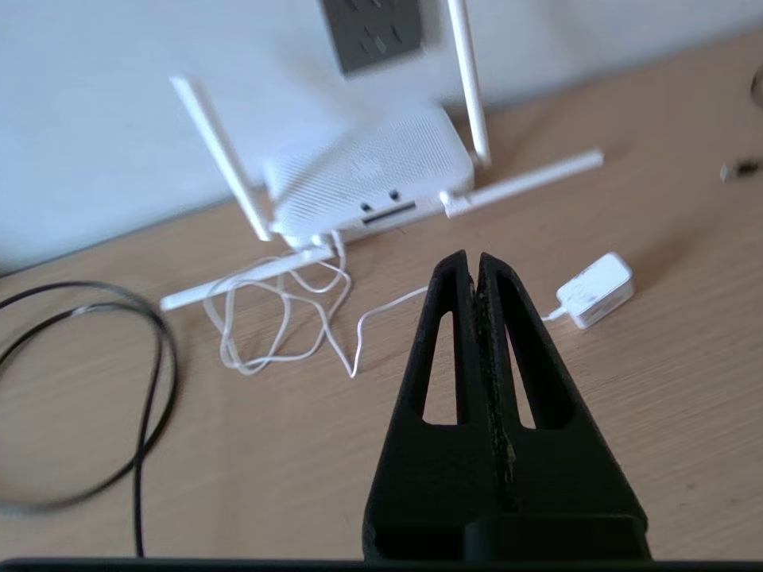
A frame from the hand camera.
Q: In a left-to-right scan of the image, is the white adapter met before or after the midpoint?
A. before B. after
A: B
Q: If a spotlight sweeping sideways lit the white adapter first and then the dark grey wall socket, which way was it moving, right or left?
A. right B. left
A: B
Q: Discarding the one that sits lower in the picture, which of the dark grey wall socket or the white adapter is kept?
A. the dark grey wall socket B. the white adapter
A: A
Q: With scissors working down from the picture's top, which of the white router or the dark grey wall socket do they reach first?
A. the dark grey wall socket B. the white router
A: A
